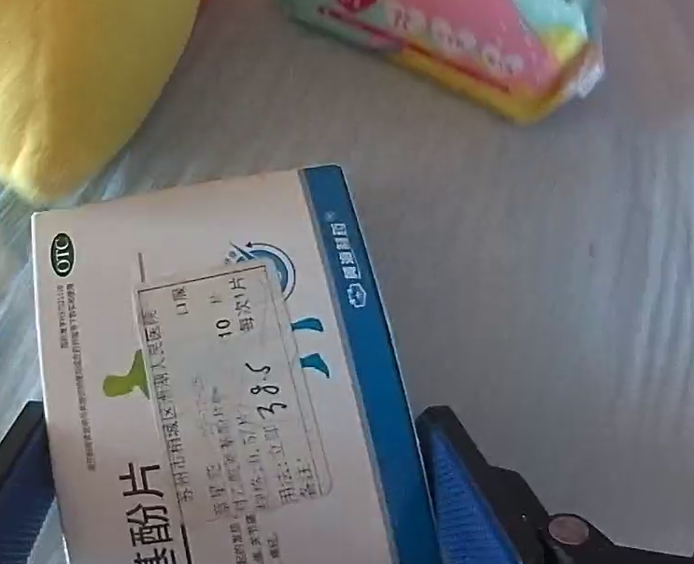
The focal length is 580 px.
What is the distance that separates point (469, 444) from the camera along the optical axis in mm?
100

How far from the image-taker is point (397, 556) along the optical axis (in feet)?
0.310

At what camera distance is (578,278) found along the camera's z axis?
0.139 m

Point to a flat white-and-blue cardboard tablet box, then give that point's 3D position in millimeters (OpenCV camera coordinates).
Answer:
(241, 461), at (-18, 31, 96)

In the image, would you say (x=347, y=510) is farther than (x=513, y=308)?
No

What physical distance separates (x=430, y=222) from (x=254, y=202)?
0.148 ft

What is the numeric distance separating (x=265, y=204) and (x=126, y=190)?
4.0cm

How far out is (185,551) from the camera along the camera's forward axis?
0.289 feet

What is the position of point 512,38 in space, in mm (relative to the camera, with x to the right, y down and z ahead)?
(40, -55, 122)

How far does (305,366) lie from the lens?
105 millimetres

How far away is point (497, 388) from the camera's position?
127mm

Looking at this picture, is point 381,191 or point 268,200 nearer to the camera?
point 268,200

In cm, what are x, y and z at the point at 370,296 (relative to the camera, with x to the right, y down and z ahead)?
(0.5, 0.3, 11.2)

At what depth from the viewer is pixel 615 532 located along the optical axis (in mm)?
121

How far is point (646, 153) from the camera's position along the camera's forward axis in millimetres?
153

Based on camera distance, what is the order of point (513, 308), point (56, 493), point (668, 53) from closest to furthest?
point (56, 493), point (513, 308), point (668, 53)

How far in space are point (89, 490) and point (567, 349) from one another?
0.357 feet
